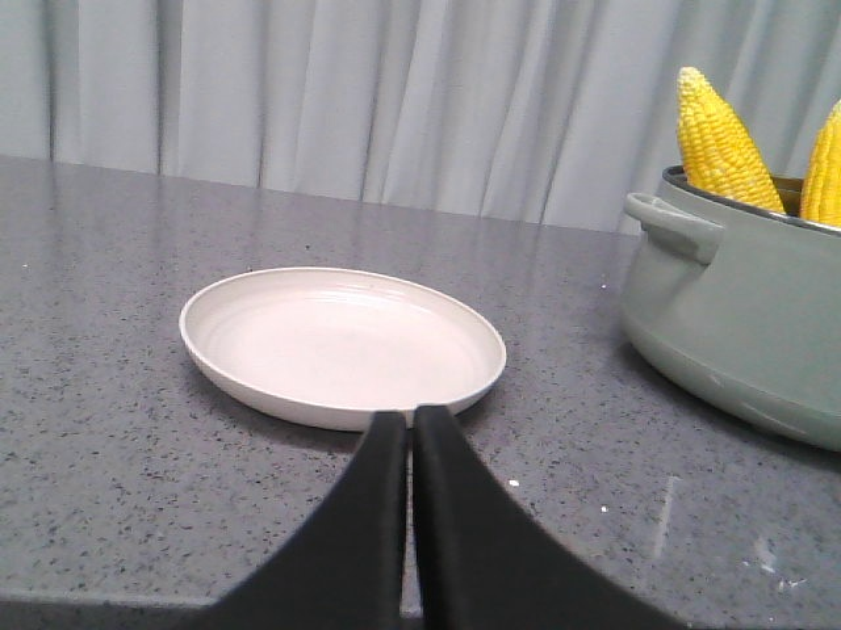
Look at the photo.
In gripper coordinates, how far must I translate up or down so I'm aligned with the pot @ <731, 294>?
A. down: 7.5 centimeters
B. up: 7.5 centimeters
A.
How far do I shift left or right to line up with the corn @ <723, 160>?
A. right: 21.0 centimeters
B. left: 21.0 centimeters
A.
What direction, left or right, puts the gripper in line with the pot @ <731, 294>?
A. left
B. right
B.
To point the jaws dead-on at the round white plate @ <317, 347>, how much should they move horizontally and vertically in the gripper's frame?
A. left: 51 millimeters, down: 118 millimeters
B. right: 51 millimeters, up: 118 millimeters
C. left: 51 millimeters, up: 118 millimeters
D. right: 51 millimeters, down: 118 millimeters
A.
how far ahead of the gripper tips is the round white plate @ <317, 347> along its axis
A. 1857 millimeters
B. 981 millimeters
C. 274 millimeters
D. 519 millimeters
C.
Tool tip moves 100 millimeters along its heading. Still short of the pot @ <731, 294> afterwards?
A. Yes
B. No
A.
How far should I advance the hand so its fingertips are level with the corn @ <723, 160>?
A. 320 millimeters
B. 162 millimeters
A.
